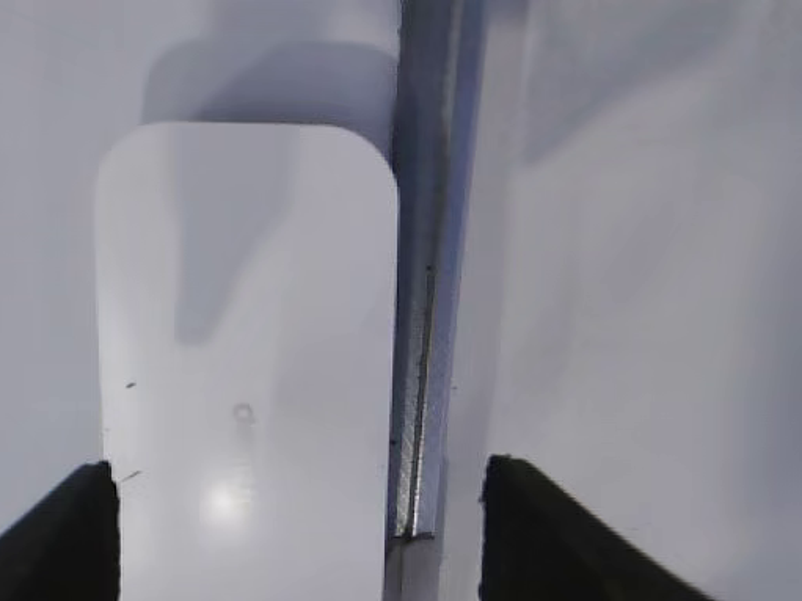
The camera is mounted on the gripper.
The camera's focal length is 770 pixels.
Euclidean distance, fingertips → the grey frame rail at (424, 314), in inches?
~3.2 inches
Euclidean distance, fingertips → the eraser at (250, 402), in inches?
~1.8 inches
